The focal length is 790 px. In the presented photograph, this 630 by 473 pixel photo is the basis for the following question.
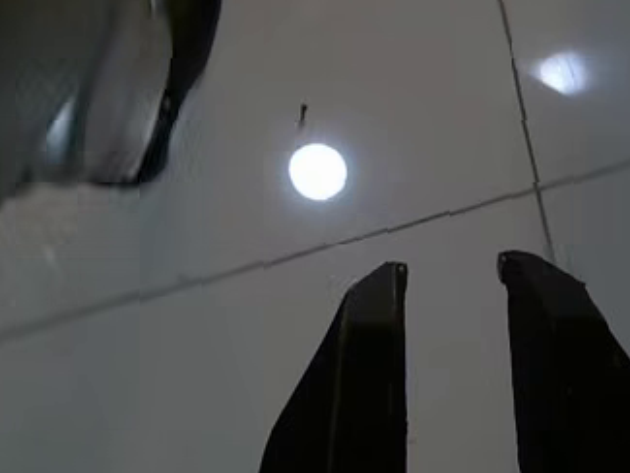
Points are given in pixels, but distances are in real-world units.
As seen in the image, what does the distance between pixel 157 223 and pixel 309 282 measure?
0.140 meters

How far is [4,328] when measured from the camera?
704mm

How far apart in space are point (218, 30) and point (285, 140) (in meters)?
0.107

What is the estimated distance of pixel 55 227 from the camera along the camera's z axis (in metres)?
0.676

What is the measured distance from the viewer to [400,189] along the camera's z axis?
0.680 m

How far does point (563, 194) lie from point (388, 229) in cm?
16.1

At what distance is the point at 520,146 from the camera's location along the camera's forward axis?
671 millimetres

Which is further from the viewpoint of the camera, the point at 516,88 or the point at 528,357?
the point at 516,88

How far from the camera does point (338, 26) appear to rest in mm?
632

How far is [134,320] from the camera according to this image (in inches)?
27.93

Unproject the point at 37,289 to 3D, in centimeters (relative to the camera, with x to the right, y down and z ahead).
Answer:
(-23.2, 4.2, 69.3)

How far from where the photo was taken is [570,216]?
695 mm

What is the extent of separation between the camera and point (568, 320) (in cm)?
8.6

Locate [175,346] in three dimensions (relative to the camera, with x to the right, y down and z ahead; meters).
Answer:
(-0.121, 0.094, 0.721)

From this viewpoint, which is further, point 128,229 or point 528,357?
point 128,229

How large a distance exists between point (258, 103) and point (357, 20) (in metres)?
0.108

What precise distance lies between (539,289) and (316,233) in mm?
601

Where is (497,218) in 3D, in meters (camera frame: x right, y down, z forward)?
(0.164, -0.017, 0.693)

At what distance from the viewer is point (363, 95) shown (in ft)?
2.139

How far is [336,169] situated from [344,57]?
3.77 inches

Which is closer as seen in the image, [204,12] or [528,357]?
[528,357]
